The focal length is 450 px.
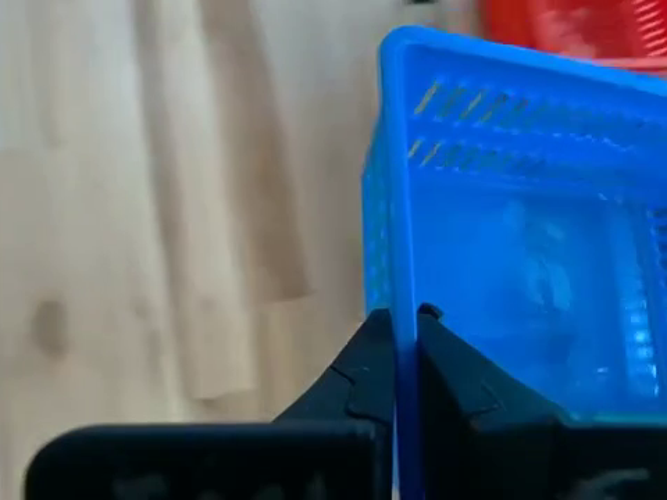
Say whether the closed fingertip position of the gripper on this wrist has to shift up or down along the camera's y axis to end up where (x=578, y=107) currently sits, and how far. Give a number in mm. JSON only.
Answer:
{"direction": "up", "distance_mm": 67}

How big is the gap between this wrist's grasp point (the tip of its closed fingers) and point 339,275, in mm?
193

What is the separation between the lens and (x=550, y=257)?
19.2cm

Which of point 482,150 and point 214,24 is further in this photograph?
point 214,24

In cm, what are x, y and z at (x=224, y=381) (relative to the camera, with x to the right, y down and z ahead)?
(-6.6, 7.9, 27.5)

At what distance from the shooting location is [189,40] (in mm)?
298

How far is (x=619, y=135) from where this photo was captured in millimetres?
162

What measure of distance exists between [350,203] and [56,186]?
17.8 centimetres

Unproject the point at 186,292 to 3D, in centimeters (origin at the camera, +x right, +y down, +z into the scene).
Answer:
(-8.8, 2.6, 27.7)

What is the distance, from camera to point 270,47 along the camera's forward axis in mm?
311

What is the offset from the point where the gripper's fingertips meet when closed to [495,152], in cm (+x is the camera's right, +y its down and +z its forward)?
(4.7, -5.7, 6.3)

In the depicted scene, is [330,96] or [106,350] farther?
[330,96]

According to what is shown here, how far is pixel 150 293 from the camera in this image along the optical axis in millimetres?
273

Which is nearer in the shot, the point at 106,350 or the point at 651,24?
the point at 106,350

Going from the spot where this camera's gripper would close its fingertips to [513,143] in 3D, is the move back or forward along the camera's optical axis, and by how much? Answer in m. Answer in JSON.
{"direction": "forward", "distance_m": 0.058}

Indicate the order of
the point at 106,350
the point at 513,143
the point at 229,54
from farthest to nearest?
the point at 229,54 > the point at 106,350 > the point at 513,143

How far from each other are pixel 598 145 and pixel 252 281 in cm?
20.2

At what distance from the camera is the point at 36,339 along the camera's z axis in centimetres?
25.6

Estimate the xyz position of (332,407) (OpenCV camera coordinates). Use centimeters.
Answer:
(0.0, 2.2, 6.2)

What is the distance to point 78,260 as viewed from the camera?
10.48 inches

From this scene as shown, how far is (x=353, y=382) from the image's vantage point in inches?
2.72

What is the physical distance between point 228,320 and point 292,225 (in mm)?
72

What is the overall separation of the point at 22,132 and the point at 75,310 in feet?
0.354

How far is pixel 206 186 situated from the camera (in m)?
0.288

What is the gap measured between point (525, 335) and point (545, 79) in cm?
10.1

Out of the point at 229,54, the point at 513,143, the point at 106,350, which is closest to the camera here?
the point at 513,143

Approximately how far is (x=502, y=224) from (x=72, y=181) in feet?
0.790
